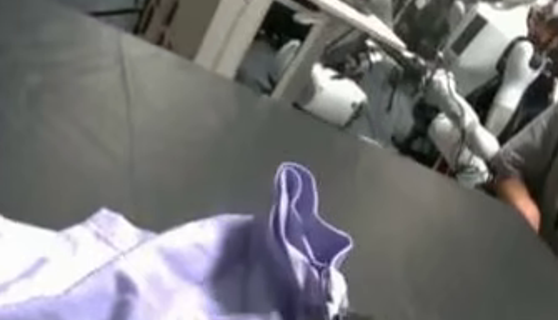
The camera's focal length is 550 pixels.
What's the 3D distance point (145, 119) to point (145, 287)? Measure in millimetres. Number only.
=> 233
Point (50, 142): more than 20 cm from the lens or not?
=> Yes.
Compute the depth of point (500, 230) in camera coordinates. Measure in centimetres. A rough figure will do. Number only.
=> 73
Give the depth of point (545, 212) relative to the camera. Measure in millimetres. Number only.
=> 1178
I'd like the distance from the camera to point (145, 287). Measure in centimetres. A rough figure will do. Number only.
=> 26
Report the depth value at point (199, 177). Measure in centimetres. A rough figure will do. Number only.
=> 44
